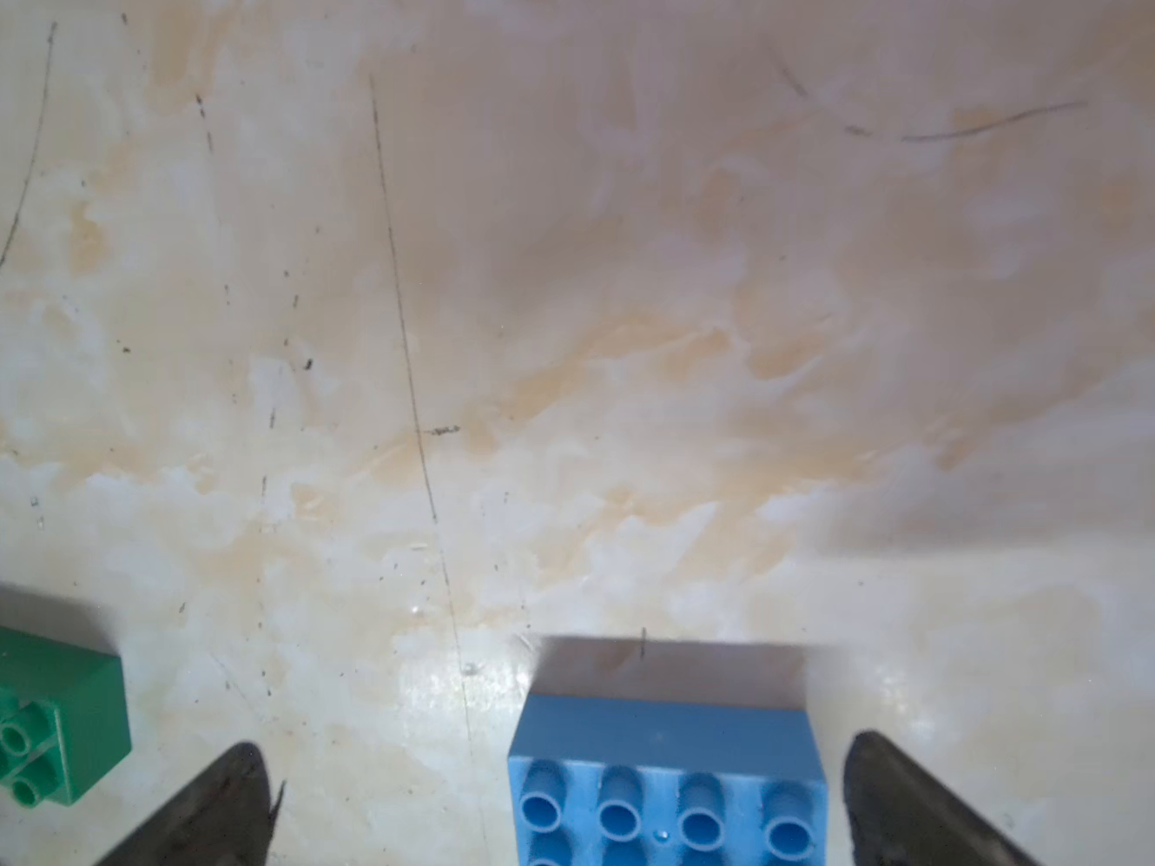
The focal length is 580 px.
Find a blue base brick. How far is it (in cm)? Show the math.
Pixel: (669, 802)
Endpoints: (512, 800), (827, 821)
Span in pixels = √((827 − 512)² + (821 − 800)²) = 316 px
True span ≈ 6.1 cm
Depth = focal length × true span / span in pixels = 580 × 6.1 / 316 = 11.2 cm
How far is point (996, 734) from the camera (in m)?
0.122
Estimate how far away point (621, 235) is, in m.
0.113
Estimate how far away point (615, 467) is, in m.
0.124
